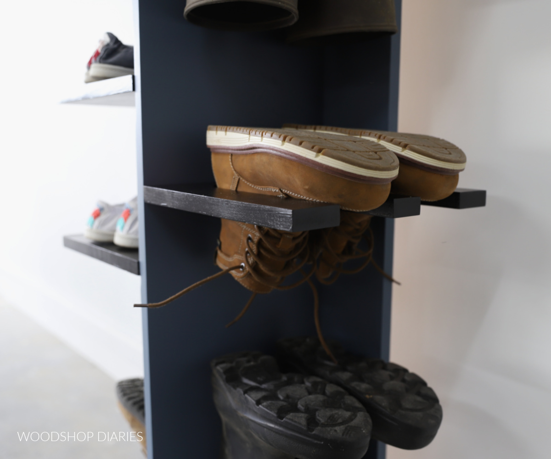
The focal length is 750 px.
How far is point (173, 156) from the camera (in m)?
1.11
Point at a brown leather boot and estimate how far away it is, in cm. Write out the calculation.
Pixel: (302, 165)
Opposite edges: (211, 151), (393, 177)
Size in pixels = √((393 − 211)² + (177 − 151)²) = 184 px
Physical size ≈ 22.0 cm
Distance = focal length × physical size ÷ size in pixels = 750 × 22.0 ÷ 184 = 89.7 cm
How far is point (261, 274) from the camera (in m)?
1.04
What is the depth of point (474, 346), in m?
1.32
